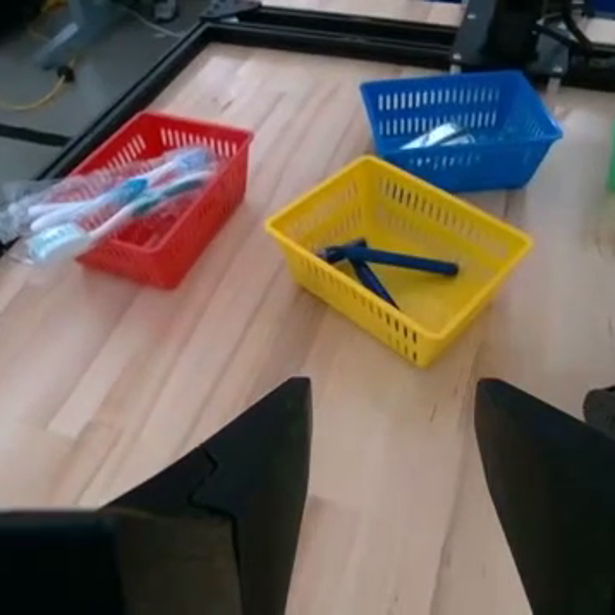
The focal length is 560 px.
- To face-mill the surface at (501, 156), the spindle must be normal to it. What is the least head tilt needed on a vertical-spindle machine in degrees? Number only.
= 82
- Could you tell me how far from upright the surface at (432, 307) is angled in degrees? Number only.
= 90
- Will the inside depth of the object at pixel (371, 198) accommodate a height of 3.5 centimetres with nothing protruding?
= yes
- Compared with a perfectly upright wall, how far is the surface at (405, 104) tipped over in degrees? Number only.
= 15
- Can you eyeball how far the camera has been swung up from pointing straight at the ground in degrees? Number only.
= 40
